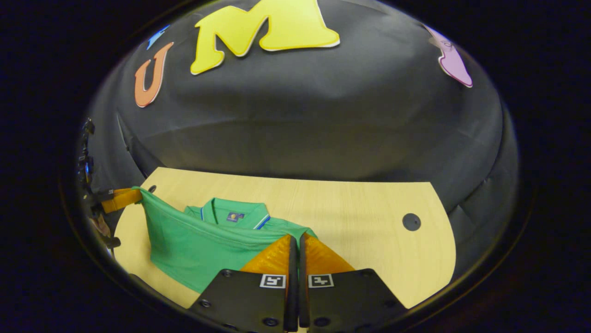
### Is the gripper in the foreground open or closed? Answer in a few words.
It looks closed.

### What's the straight distance from the light wooden table seen at 369,207 over to the shirt seen at 198,245? I need it in meters. No need to be exact.
0.38 m

### closer one? the shirt seen at 198,245 / the collar seen at 235,213
The shirt

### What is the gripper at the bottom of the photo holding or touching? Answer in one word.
Shirt

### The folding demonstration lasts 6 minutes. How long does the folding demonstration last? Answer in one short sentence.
The folding demonstration lasts 6 minutes.

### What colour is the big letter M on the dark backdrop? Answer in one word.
Yellow

### Under 0.17 m from the camera, the light wooden table seen at 369,207? Write 1 for yes and 0 for no.
0

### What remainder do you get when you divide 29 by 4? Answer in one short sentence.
Dividing 29 by 4 leaves a remainder of 1.

